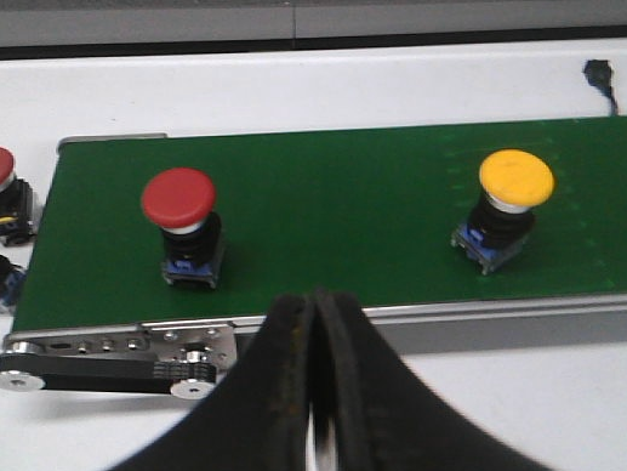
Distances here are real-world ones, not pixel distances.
Measure the straight-line distance from the point at (70, 27) to the point at (357, 223). Use a full sentence.
The Euclidean distance from the point at (70, 27) to the point at (357, 223) measures 0.365m.
In terms of depth, which comes first from the camera: the point at (357, 223) or the point at (70, 27)? Use a full sentence.
Of the point at (357, 223) and the point at (70, 27), the lower depth value goes to the point at (357, 223).
camera to the point at (211, 345) distance pls
Use a full sentence.
Seen from the camera, the point at (211, 345) lies at a depth of 0.369m.
